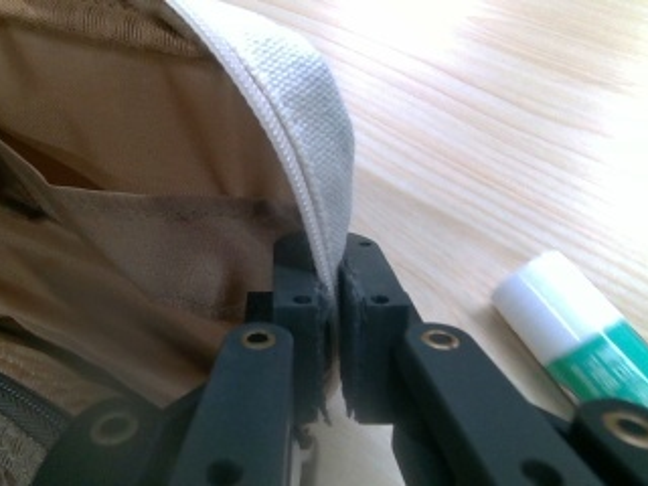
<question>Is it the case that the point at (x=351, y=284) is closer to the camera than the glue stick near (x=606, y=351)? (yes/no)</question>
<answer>yes</answer>
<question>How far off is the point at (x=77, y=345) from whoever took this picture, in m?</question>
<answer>I'd say 0.134m.</answer>
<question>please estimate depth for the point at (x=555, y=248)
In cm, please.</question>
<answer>I'd say 17.3cm.</answer>
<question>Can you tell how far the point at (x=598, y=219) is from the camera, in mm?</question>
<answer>181mm, roughly.</answer>
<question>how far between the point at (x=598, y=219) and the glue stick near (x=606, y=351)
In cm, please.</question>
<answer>~7.3cm</answer>
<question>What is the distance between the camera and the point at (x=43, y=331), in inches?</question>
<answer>About 5.3in.</answer>
